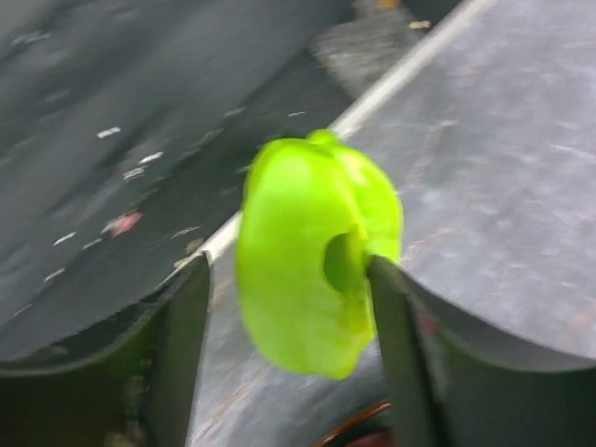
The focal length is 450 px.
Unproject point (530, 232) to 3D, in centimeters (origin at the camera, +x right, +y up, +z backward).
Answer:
(11.3, -0.4, -21.7)

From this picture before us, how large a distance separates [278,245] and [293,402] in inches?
4.30

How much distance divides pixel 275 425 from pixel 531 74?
198mm

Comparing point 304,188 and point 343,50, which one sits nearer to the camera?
point 304,188

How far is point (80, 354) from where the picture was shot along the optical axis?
0.075m

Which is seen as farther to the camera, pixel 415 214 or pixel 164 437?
pixel 415 214

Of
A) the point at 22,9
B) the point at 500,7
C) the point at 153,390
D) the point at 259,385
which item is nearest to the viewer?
the point at 153,390

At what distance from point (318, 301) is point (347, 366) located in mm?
31

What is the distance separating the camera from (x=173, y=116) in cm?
15.3

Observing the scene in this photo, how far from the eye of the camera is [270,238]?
0.466 ft

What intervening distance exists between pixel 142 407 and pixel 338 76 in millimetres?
141

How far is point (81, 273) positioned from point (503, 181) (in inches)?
7.27

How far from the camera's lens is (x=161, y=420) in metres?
0.095

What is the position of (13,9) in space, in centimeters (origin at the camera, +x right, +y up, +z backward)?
(-8.4, 6.3, -12.8)

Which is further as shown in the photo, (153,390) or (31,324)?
(31,324)

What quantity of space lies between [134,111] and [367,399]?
17.5 centimetres

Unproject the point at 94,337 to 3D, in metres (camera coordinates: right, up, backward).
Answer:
(-0.039, -0.022, -0.085)

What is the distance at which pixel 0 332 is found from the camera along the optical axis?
17.5 centimetres

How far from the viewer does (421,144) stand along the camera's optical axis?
0.184 meters

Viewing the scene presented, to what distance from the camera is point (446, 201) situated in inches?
7.78

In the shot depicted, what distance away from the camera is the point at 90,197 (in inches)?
6.15

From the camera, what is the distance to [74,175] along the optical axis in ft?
0.498

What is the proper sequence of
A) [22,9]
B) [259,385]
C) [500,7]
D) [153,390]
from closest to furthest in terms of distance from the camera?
[153,390]
[22,9]
[500,7]
[259,385]
